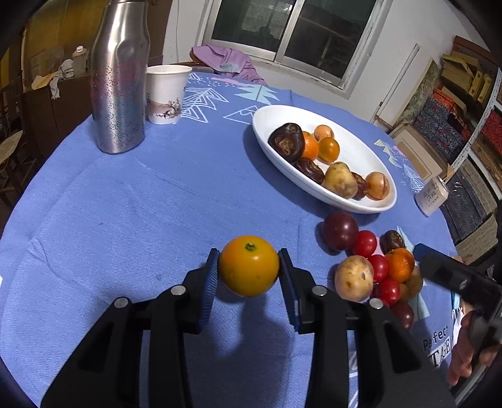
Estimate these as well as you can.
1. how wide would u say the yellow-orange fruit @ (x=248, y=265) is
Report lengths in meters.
Looks like 0.035 m.
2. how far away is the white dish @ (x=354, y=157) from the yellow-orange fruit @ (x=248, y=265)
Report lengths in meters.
Around 0.332 m, point to point.
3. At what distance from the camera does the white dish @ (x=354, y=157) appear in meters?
Depth: 0.325 m.
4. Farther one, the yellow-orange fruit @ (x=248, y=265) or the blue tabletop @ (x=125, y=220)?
Looks like the blue tabletop.
